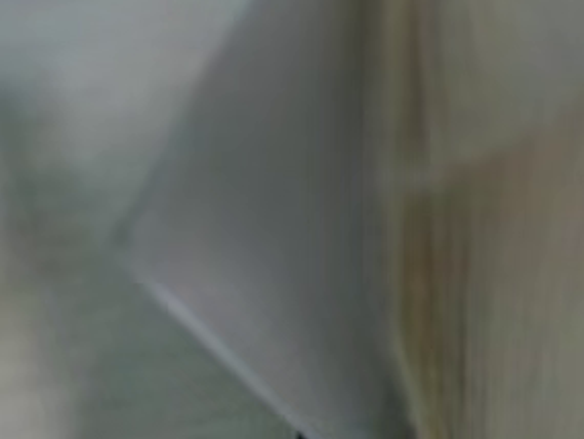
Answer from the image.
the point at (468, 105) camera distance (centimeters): 7.1
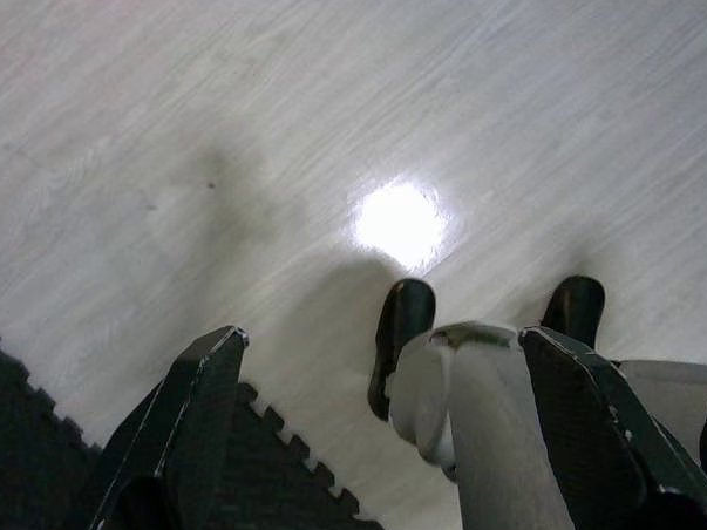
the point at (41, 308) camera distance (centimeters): 60.8
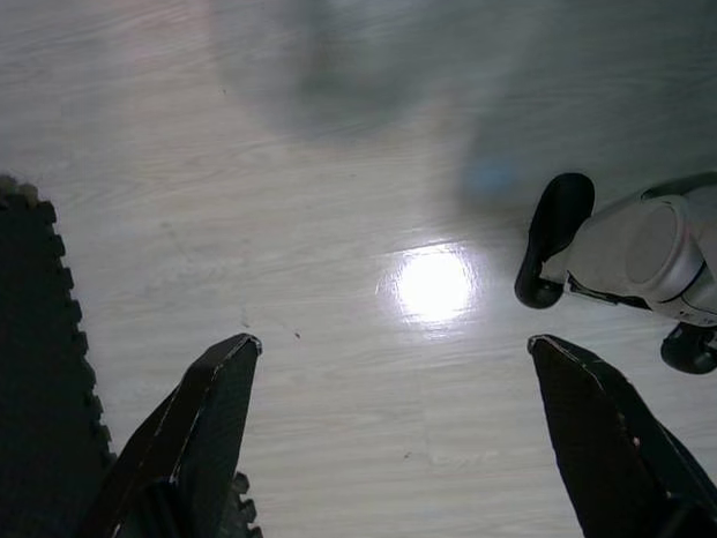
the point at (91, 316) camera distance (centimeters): 67.4
